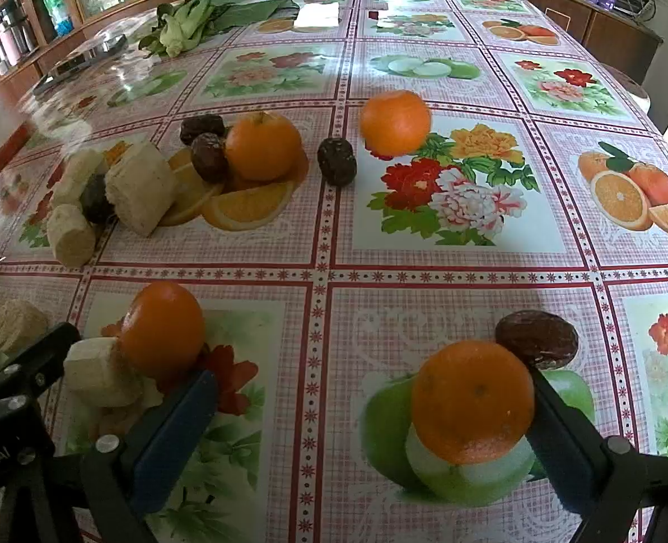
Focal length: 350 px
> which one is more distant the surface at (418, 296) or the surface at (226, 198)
The surface at (226, 198) is further.
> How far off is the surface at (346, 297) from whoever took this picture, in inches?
About 5.0 inches.
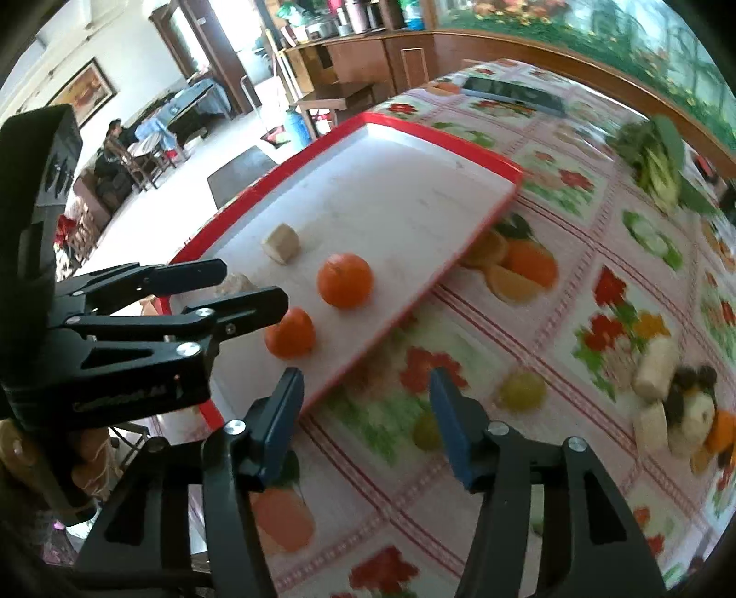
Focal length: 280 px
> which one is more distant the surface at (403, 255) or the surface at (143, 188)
The surface at (143, 188) is further.
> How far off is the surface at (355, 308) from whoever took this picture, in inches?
About 7.4 inches.
